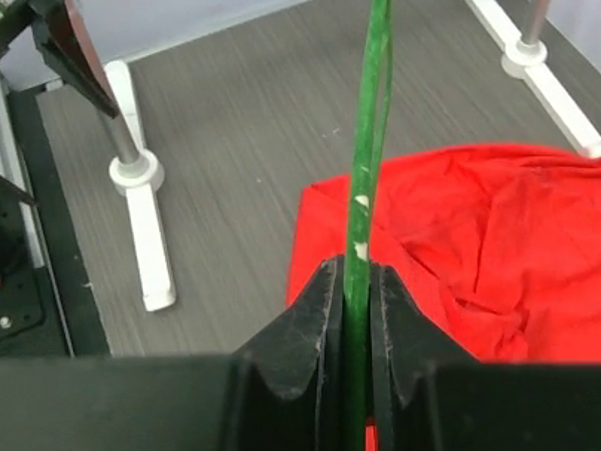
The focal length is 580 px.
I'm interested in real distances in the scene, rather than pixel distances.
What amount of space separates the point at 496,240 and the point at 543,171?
0.118 metres

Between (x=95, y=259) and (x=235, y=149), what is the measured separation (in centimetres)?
20.8

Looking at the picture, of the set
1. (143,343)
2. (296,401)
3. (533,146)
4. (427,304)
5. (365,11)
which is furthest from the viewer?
(365,11)

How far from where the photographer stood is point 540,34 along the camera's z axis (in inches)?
31.17

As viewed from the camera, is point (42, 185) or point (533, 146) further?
point (42, 185)

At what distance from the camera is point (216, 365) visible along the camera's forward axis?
4.2 cm

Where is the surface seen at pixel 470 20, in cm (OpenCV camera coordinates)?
(24.9, -30.1, 82.0)

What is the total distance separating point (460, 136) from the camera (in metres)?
0.721

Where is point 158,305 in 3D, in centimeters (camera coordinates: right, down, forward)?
(-14.5, 8.3, 62.7)

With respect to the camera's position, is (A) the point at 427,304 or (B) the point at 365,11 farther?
(B) the point at 365,11

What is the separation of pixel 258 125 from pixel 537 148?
0.354 metres

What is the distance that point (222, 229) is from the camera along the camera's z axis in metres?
0.690

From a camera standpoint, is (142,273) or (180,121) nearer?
(142,273)

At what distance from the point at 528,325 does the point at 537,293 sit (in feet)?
0.129

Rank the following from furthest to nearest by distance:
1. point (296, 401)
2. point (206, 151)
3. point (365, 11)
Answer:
1. point (365, 11)
2. point (206, 151)
3. point (296, 401)

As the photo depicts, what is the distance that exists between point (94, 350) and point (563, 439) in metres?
0.660

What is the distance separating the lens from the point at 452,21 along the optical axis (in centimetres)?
82.3

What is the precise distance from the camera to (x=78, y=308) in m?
0.665

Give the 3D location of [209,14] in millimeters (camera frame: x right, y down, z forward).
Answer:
(-139, -326, 911)

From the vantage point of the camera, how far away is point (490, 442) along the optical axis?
0.110 feet

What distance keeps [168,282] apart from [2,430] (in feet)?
2.034

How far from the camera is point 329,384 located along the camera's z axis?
3.62 inches

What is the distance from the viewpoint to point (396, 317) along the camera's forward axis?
10.2cm
